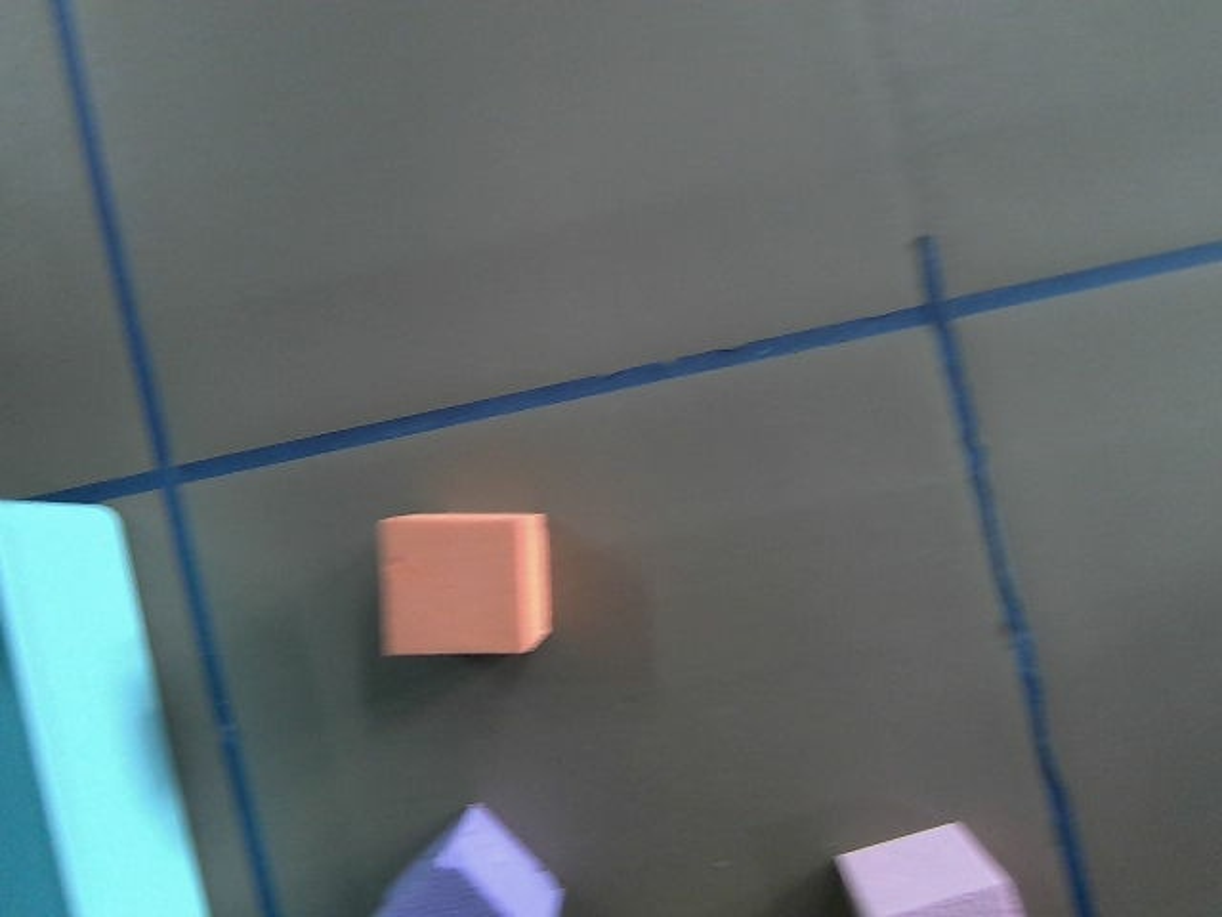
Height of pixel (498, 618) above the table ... 0.061 m
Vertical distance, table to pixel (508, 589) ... 0.062 m
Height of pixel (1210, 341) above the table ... 0.000 m
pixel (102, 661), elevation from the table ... 0.053 m
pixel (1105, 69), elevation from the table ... 0.000 m
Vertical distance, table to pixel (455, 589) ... 0.064 m
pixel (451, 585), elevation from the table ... 0.064 m
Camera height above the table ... 0.443 m
